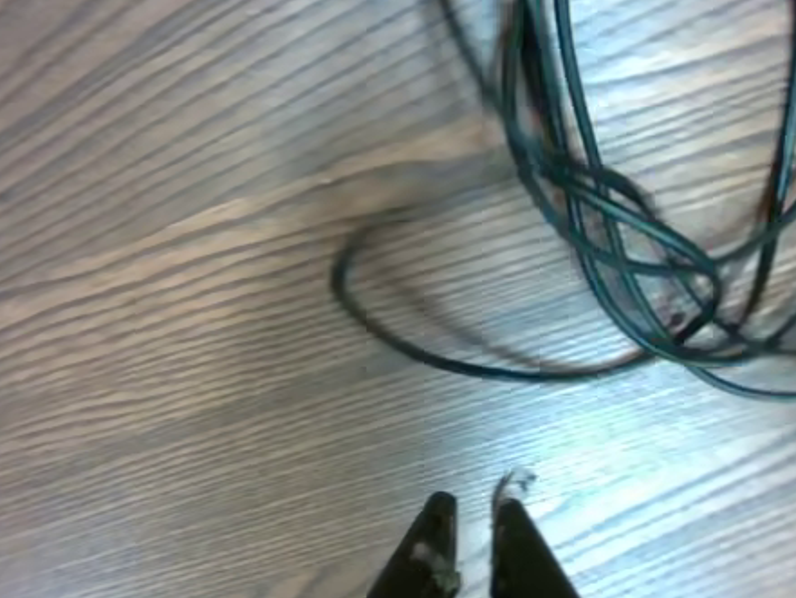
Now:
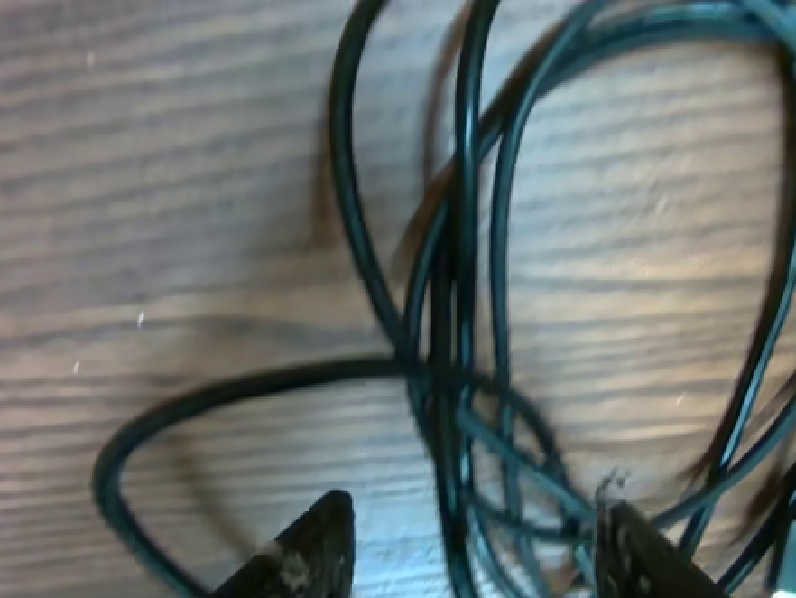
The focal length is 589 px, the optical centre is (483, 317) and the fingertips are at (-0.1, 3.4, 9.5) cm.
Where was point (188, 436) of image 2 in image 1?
[378, 254]
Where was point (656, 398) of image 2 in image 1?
[712, 158]
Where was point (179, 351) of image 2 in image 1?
[356, 197]
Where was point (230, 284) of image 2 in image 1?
[377, 143]
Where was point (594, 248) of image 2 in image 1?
[633, 48]
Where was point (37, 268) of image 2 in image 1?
[258, 162]
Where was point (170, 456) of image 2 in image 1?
[372, 270]
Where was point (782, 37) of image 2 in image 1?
out of view
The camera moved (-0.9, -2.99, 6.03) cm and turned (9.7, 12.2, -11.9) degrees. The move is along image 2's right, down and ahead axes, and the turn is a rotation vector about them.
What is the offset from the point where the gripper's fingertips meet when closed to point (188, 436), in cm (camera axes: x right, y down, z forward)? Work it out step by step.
In image 1: (378, 254)
Lens distortion: small
With the camera's turn undone = (378, 254) rotated by (-9.7, -12.2, 11.9) degrees = (249, 318)
Shift in y = 318 - 436 = -118 px
Pixels from centre = 318 - 317 = 1 px
Depth = (focal length * move down - pixels from centre * move ahead) / shift = (589 * (-2.99) - 1 * 6.03) / (-118) = (-1761.11 - 6.03) / (-118) = -1767.14 / (-118) = 15.0 cm
Right of the camera = (x - centre x) * depth / focal length = (188 - 483) * 15.0 / 589 = -7.5 cm
Down from the camera = (y - centre y) * depth / focal length = (436 - 317) * 15.0 / 589 = 3.0 cm
Offset = (right, down, depth) - fingertips = (-7.5, 3.0, 15.0) - (-0.1, 3.4, 9.5) = (-7.4, -0.4, 5.5) cm
Between the fingers? no
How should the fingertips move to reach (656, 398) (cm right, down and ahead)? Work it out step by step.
In image 1: (712, 158)
Lens distortion: small
With the camera's turn undone = (712, 158) rotated by (-9.7, -12.2, 11.9) degrees = (589, 301)
Shift in y = 301 - 398 = -97 px
Pixels from centre = 301 - 317 = -16 px
Depth = (focal length * move down - pixels from centre * move ahead) / shift = (589 * (-2.99) - (-16) * 6.03) / (-97) = (-1761.11 - (-96.48)) / (-97) = -1664.63 / (-97) = 17.2 cm
Right of the camera = (x - centre x) * depth / focal length = (656 - 483) * 17.2 / 589 = 5.1 cm
Down from the camera = (y - centre y) * depth / focal length = (398 - 317) * 17.2 / 589 = 2.4 cm
Offset = (right, down, depth) - fingertips = (5.1, 2.4, 17.2) - (-0.1, 3.4, 9.5) = (5.2, -1.0, 7.7) cm
Between the fingers? no
